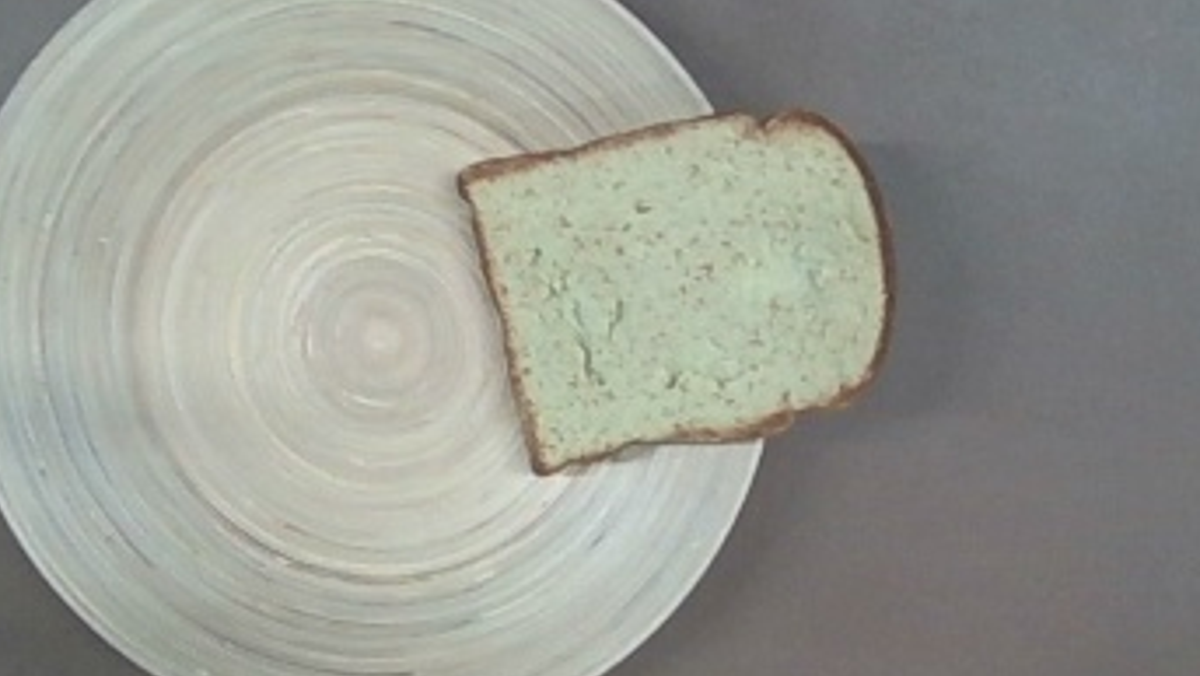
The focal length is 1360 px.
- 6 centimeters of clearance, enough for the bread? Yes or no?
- No
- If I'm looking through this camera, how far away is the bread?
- 47.0 centimeters
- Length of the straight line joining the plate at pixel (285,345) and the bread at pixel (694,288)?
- 16.4 centimeters
